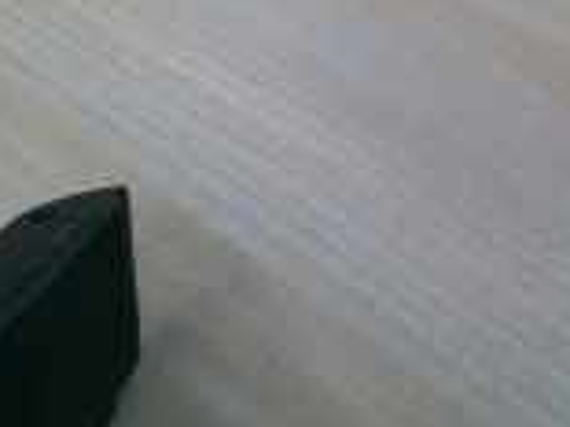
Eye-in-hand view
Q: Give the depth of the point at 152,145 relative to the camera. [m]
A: 0.120
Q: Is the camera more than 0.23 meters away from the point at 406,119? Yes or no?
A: no
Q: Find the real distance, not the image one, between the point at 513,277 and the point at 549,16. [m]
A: 0.045
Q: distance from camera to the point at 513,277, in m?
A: 0.104
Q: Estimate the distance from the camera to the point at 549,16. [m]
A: 0.122
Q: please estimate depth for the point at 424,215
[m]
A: 0.110
